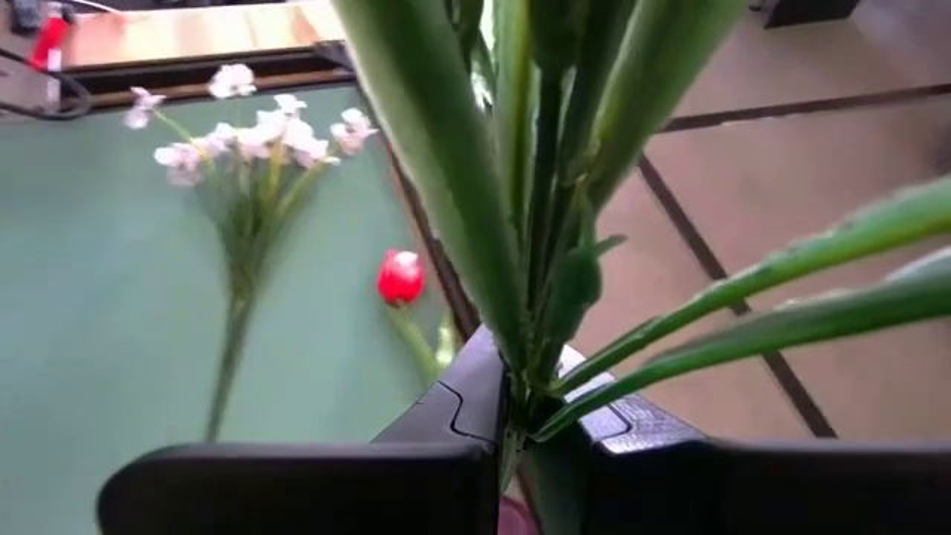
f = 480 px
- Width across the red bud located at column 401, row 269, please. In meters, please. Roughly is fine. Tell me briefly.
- The true width of the red bud located at column 401, row 269 is 0.04 meters.
